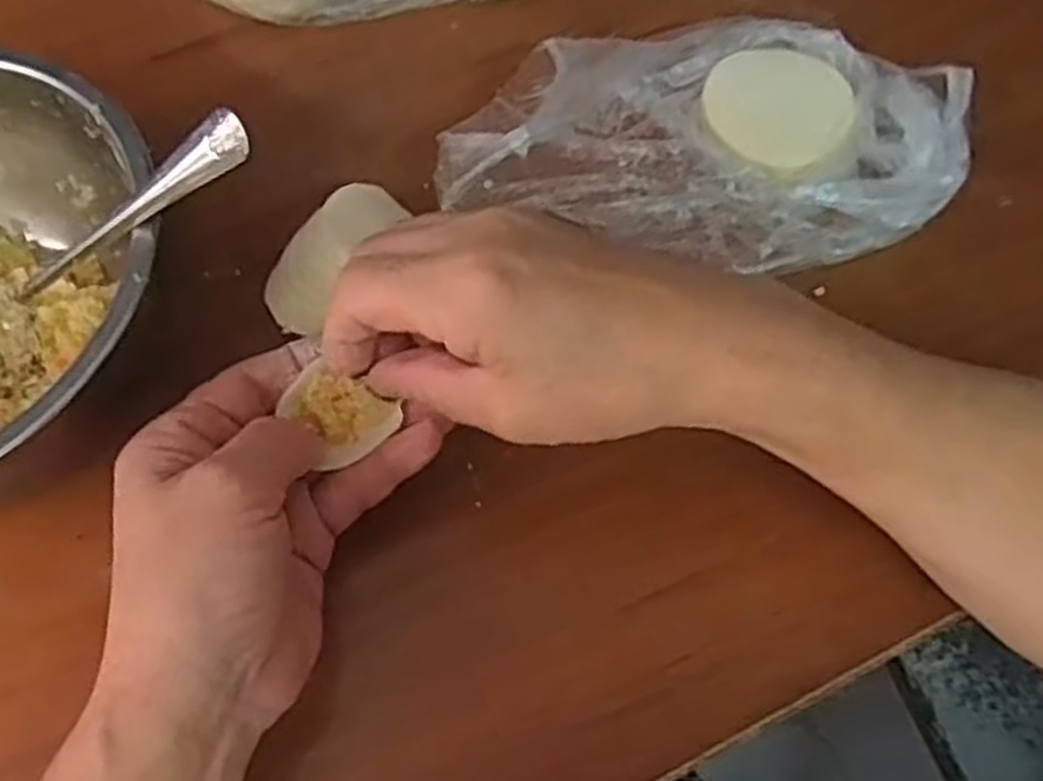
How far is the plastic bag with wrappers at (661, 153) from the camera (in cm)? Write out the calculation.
Edges: (498, 92), (960, 187)
True size ~ 19.4 cm
Size in pixels = sqrt((960 - 498)**2 + (187 - 92)**2) = 472 px
Focal length ~ 930 px
Distance from the camera = focal length * true size / size in pixels = 930 * 19.4 / 472 = 38.2 cm
